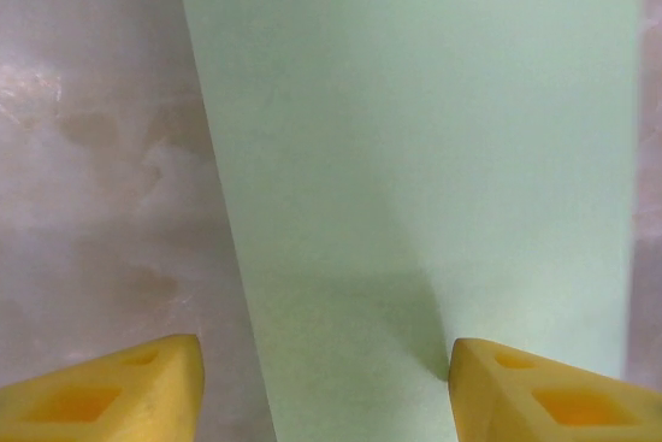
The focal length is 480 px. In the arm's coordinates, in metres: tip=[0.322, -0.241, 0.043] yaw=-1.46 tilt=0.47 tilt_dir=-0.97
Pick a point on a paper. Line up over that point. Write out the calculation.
Paper: pixel (426, 135)
Going straight down, the gripper lands at: (286, 306)
Offset right in the picture ≈ 0.037 m
Offset up in the picture ≈ 0.040 m
Picture right, in the arm's axes = (cos(yaw), sin(yaw)) = (cos(-1.46), sin(-1.46)) = (0.111, -0.994)
Picture up, in the arm's axes = (-sin(yaw), cos(yaw)) = (0.994, 0.111)
Move = offset right × picture right + offset up × picture up = 0.037 × (0.111, -0.994) + 0.040 × (0.994, 0.111) = (0.044, -0.032) m
Target = tip + move = (0.322, -0.241) + (0.044, -0.032) = (0.366, -0.273) m
Distance to move = √(0.044² + (-0.032)²) = 0.054 m
Already lined up (within 0.02 m)? 0.054 ≥ 0.02, so no
